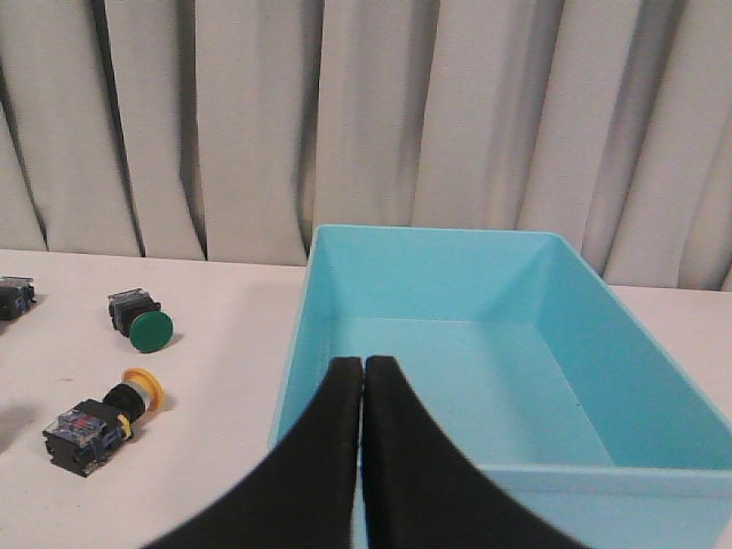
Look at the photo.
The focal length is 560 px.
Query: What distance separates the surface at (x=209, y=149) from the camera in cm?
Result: 62 centimeters
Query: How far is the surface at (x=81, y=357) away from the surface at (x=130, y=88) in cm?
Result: 28 centimeters
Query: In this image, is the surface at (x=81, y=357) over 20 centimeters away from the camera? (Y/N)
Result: Y
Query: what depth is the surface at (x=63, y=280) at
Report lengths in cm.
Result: 64 centimeters
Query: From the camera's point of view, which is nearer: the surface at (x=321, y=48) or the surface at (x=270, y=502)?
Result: the surface at (x=270, y=502)
